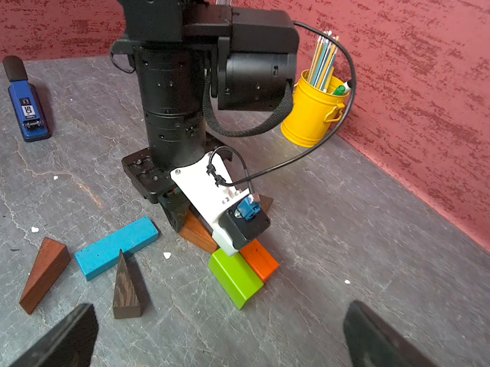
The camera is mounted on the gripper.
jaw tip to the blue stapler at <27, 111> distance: 429 mm
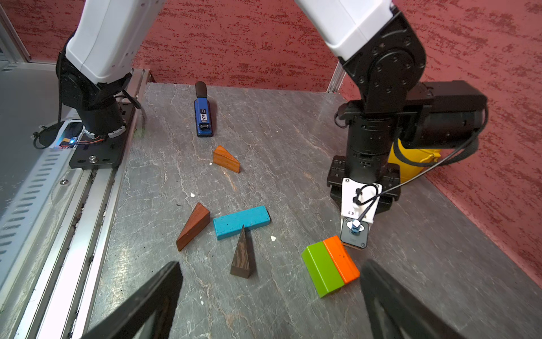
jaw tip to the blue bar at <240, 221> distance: 221 mm
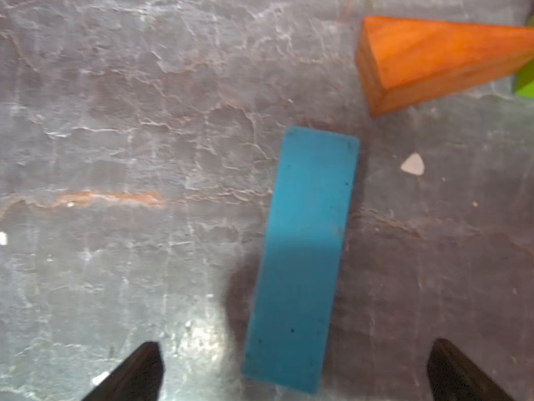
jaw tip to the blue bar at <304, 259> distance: 32 mm
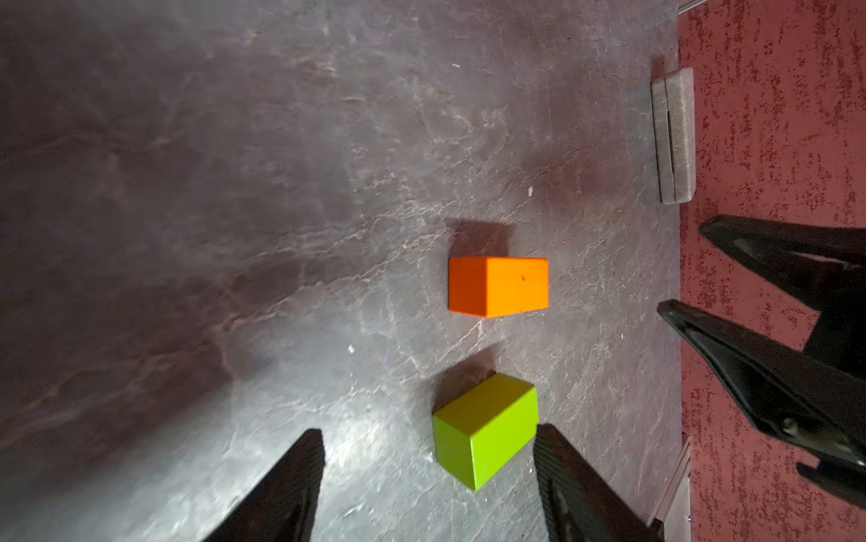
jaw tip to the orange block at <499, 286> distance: 85 mm
